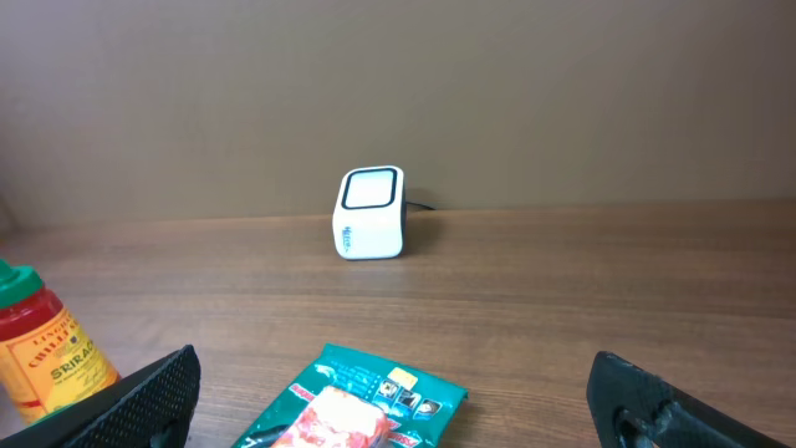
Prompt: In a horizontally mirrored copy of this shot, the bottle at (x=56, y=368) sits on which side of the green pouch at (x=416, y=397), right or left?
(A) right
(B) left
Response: (A)

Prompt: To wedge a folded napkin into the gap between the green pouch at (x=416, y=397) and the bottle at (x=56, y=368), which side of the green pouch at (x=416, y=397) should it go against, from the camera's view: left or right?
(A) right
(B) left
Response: (B)

